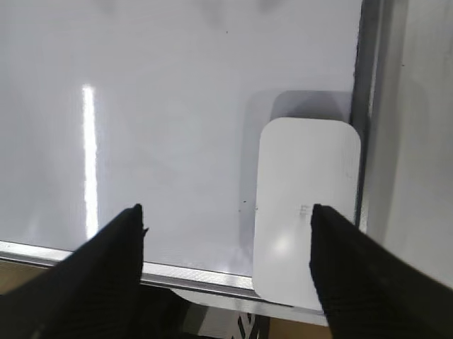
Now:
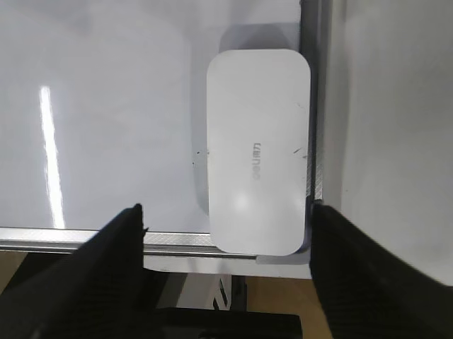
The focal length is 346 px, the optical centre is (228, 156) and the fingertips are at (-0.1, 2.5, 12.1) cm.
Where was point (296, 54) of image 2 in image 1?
[347, 127]
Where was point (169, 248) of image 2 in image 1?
[209, 286]
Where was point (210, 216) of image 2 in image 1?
[254, 263]
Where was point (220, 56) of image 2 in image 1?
[274, 122]
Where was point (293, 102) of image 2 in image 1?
[341, 171]
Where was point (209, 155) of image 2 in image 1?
[257, 210]
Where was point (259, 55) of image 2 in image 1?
[311, 125]
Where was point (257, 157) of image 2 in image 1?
[304, 218]
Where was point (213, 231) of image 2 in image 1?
[255, 276]
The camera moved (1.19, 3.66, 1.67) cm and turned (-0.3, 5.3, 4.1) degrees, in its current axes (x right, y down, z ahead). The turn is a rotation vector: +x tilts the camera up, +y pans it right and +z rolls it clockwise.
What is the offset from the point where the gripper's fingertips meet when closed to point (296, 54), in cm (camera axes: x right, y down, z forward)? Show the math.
Match in image 1: (347, 127)
Lens distortion: small
With the camera's turn undone = (347, 127) rotated by (0.3, -5.3, -4.1) degrees = (310, 119)
Shift in y = 119 - 54 = 65 px
Pixels from centre = 119 - 156 = -37 px
Depth = (focal length * move down - pixels from centre * move ahead) / shift = (346 * 3.66 - (-37) * 1.67) / 65 = (1266.36 - (-61.79)) / 65 = 1328.15 / 65 = 20.4 cm
Right of the camera = (x - centre x) * depth / focal length = (296 - 228) * 20.4 / 346 = 4.0 cm
Down from the camera = (y - centre y) * depth / focal length = (54 - 156) * 20.4 / 346 = -6.0 cm
Offset = (right, down, depth) - fingertips = (4.0, -6.0, 20.4) - (-0.1, 2.5, 12.1) = (4.1, -8.5, 8.3) cm
Between the fingers? no
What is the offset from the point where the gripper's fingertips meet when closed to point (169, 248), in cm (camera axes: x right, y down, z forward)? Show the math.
Match in image 1: (209, 286)
Lens distortion: small
With the camera's turn undone = (209, 286) rotated by (0.3, -5.3, -4.1) degrees = (186, 287)
Shift in y = 287 - 248 = 39 px
Pixels from centre = 287 - 156 = 131 px
Depth = (focal length * move down - pixels from centre * move ahead) / shift = (346 * 3.66 - 131 * 1.67) / 39 = (1266.36 - 218.77) / 39 = 1047.59 / 39 = 26.9 cm
Right of the camera = (x - centre x) * depth / focal length = (169 - 228) * 26.9 / 346 = -4.6 cm
Down from the camera = (y - centre y) * depth / focal length = (248 - 156) * 26.9 / 346 = 7.2 cm
Offset = (right, down, depth) - fingertips = (-4.6, 7.2, 26.9) - (-0.1, 2.5, 12.1) = (-4.5, 4.7, 14.8) cm
Between the fingers? no
